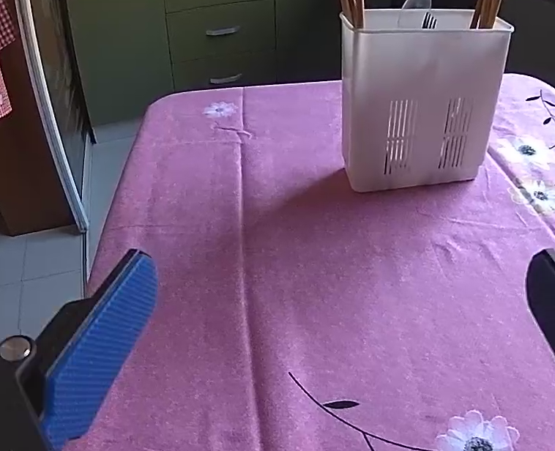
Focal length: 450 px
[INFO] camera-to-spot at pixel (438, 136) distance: 376 mm
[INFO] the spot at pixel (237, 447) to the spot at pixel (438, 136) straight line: 301 mm
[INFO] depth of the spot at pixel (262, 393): 271 mm
